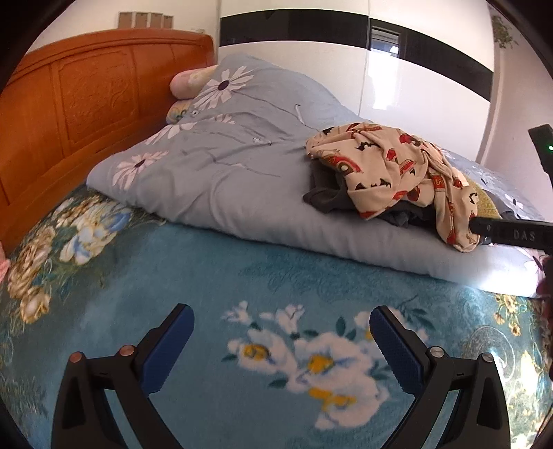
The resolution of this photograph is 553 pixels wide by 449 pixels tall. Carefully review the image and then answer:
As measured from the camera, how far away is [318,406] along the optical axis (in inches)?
5.65

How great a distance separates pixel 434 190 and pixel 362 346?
20.9cm

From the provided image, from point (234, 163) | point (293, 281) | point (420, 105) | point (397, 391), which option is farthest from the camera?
point (420, 105)

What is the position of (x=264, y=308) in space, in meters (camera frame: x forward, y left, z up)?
(0.219, 0.017, -0.070)

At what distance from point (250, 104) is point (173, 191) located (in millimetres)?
487

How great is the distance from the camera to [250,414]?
5.41 inches

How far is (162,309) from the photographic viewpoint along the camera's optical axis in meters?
0.205

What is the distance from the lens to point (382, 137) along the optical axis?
0.781 ft

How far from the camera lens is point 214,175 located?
31.0cm

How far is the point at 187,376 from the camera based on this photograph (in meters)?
0.157

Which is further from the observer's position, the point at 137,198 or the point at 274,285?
the point at 137,198

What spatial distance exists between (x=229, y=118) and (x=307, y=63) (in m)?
0.748

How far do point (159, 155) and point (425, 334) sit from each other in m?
0.518

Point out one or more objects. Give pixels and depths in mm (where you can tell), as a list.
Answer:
- teal floral bedspread (221, 263): 260 mm
- headboard (86, 90)

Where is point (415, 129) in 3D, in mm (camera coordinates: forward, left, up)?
(1018, -869, 731)

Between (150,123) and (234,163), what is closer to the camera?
(234,163)

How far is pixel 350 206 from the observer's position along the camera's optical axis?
23.3cm

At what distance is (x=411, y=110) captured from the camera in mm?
938
